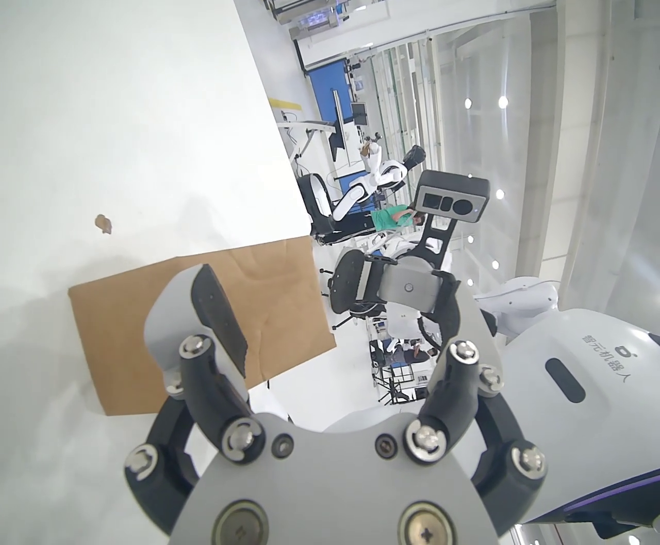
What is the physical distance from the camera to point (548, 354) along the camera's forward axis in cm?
35.5

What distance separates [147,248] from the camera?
194mm

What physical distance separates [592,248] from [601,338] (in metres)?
6.009

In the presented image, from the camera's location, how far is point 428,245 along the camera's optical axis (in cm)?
32.0

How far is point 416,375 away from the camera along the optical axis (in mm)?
5661

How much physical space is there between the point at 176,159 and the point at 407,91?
702.5 cm

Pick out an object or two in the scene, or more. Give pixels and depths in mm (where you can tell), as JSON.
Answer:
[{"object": "carton", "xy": [279, 298]}, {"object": "tiny brown cardboard scrap", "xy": [104, 224], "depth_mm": 164}]

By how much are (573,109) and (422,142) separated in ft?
10.042

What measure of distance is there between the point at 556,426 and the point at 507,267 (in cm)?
696.5

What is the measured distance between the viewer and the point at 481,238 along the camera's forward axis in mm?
6190

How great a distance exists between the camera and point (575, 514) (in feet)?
0.886

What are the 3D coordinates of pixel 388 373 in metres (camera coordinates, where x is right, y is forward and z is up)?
(1.142, 5.415, -2.224)

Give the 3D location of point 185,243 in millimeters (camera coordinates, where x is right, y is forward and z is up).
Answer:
(-147, 236, 28)

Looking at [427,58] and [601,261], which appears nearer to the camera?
[601,261]

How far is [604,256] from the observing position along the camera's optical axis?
4108 millimetres

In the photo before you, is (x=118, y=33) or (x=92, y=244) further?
(x=118, y=33)

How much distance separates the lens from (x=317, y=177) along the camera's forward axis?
8.895ft

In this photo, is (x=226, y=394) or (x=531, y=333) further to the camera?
(x=531, y=333)
